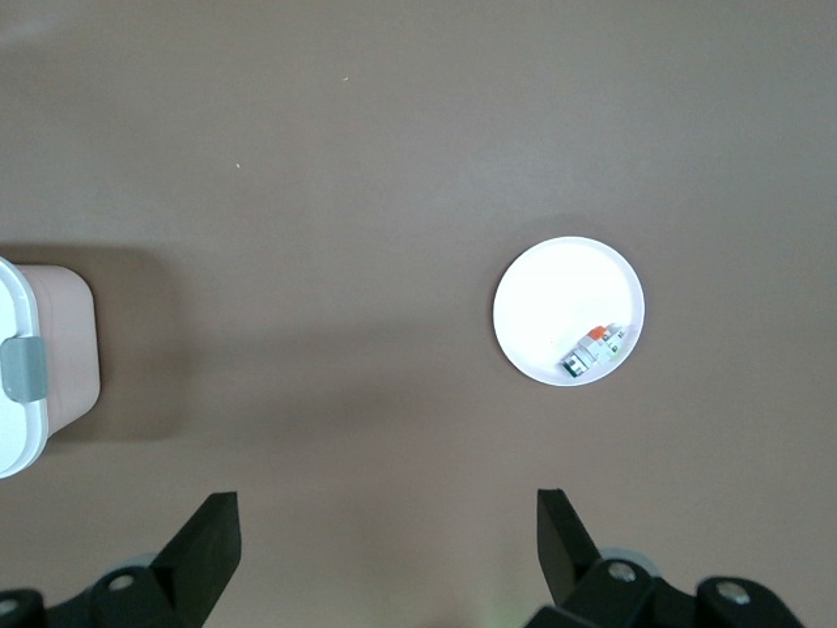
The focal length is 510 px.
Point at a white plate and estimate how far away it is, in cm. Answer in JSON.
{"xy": [568, 287], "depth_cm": 62.6}
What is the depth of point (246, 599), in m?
0.703
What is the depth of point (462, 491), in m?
0.673
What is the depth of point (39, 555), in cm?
70.1
